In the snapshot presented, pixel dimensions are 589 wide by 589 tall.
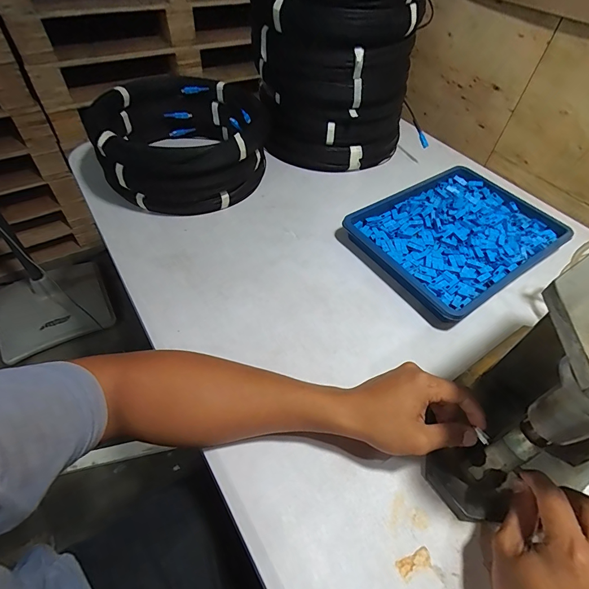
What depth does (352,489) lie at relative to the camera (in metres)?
0.351

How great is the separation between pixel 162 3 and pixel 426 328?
117.8 cm

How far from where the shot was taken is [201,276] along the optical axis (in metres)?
0.508

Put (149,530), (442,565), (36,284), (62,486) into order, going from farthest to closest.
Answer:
(36,284), (62,486), (149,530), (442,565)

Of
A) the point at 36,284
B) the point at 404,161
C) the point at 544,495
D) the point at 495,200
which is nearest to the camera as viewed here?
the point at 544,495

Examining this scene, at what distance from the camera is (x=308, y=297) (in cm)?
50.7

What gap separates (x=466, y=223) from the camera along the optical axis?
1.944ft

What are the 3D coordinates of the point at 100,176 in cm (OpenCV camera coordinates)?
(-31.9, -19.4, 57.4)

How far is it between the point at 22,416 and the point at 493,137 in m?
0.981

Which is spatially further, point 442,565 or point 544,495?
point 442,565

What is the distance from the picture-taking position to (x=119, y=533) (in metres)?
0.420

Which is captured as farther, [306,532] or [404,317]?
[404,317]

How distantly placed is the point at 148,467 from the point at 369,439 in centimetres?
90.0

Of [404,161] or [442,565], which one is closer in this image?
[442,565]

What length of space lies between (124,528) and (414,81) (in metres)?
1.104

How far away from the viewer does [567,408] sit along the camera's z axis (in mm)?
232

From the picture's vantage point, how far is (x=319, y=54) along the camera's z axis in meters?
0.541

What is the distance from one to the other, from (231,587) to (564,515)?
0.334 meters

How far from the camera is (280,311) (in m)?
0.483

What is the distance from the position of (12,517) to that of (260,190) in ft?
1.824

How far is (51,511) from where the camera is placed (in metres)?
0.905

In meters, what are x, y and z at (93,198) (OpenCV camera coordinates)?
(-0.343, -0.164, 0.595)

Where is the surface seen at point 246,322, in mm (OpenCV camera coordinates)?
(-64, 37, 466)
